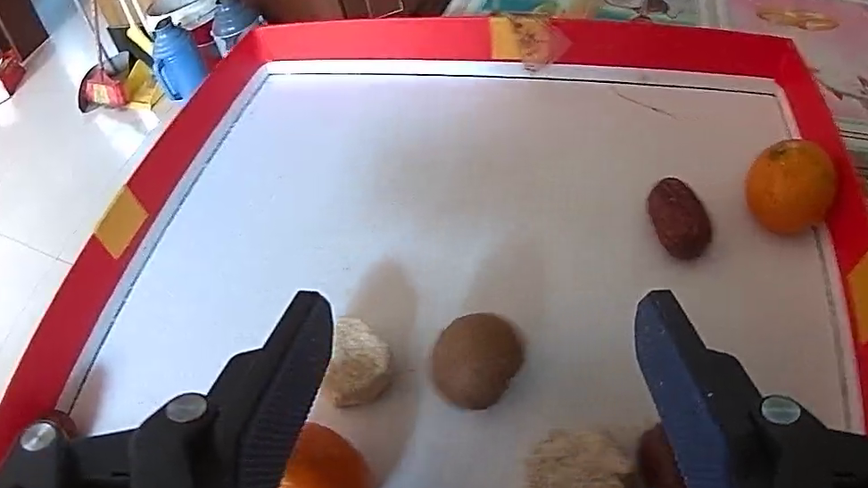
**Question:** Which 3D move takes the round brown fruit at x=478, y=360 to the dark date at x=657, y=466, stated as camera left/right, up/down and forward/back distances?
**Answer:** Right by 4.1 centimeters, down by 2.2 centimeters, back by 1.8 centimeters.

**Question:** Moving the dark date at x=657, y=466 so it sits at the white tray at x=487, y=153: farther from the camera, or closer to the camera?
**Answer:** Farther.

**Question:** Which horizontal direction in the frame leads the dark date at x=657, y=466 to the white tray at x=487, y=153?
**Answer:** Left.

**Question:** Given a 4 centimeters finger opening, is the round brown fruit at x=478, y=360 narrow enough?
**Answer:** Yes.

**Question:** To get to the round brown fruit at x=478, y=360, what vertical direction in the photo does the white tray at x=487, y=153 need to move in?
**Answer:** Down.

